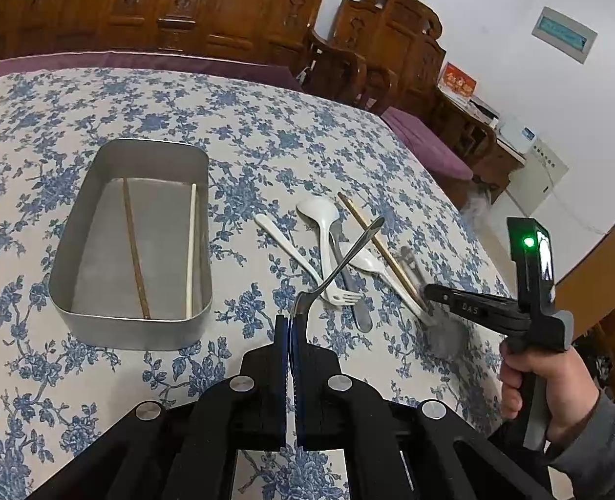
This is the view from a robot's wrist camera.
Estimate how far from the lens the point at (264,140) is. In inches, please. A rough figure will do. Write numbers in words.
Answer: eighteen inches
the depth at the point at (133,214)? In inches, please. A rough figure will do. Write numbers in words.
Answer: eleven inches
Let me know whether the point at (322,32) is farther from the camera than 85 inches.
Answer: no
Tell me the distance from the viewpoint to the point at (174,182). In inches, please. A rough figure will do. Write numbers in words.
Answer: thirteen inches
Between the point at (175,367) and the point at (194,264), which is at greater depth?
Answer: the point at (194,264)
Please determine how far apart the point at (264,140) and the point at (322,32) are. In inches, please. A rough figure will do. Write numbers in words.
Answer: forty-five inches
